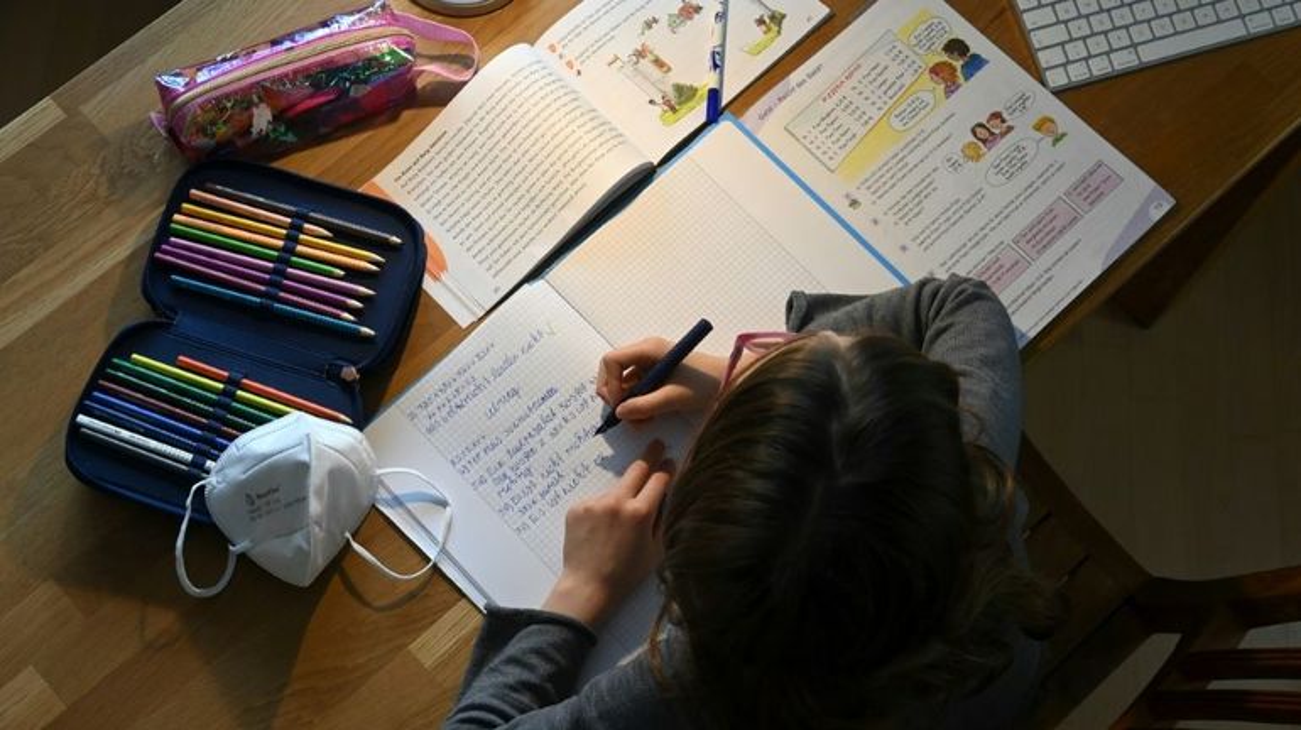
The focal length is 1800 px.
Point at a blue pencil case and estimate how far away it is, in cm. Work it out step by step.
Location: (244, 330)
Endpoints: (81, 479), (389, 201)
Span in the image = √((389 − 81)² + (479 − 201)²) = 415 px
Real span ≈ 30.5 cm
Distance = focal length × real span / span in the image = 1800 × 30.5 / 415 = 132.3 cm
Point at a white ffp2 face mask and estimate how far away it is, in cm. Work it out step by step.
Location: (294, 501)
Endpoints: (183, 524), (419, 473)
Span in the image = √((419 − 183)² + (524 − 473)²) = 241 px
Real span ≈ 16.9 cm
Distance = focal length × real span / span in the image = 1800 × 16.9 / 241 = 126.2 cm
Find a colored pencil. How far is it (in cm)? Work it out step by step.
Location: (272, 244)
Endpoints: (173, 217), (377, 269)
Span in the image = √((377 − 173)² + (269 − 217)²) = 211 px
Real span ≈ 15.6 cm
Distance = focal length × real span / span in the image = 1800 × 15.6 / 211 = 133.1 cm
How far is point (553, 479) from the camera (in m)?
1.31
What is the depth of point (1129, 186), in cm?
134.7
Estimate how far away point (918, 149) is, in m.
1.37
